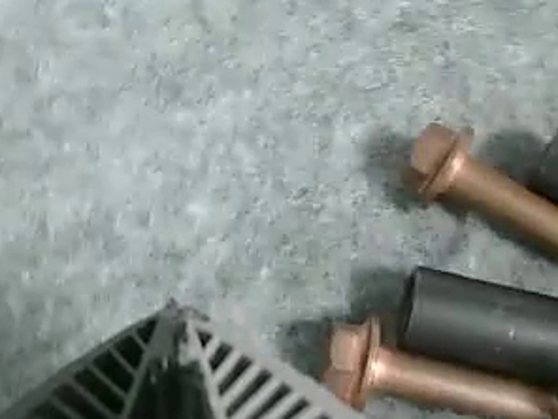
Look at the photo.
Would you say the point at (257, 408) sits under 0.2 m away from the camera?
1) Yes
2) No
1) Yes

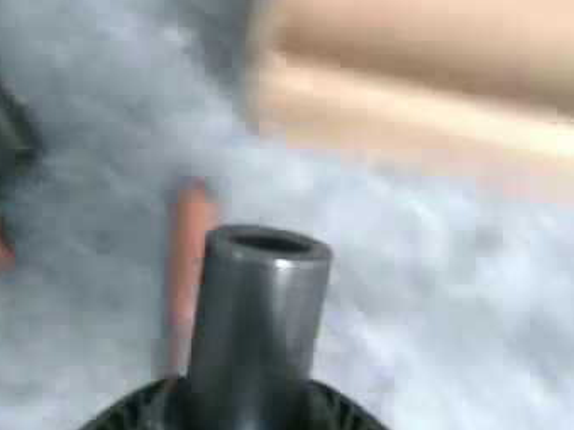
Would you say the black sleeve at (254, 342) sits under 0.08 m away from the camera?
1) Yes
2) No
2) No

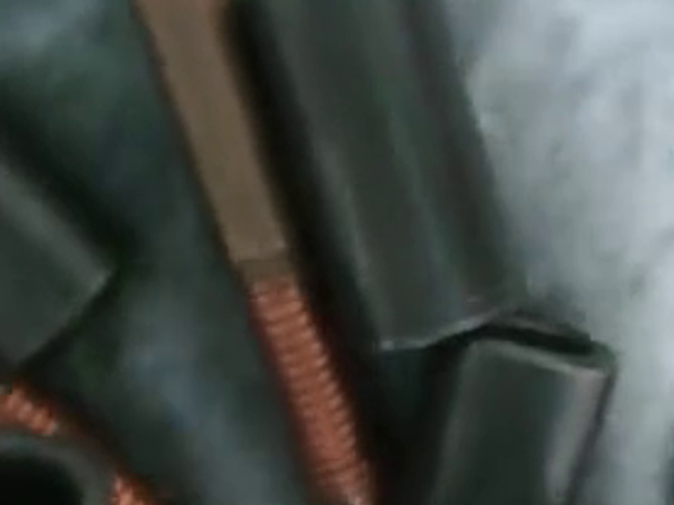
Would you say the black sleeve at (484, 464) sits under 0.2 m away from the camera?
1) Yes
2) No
1) Yes

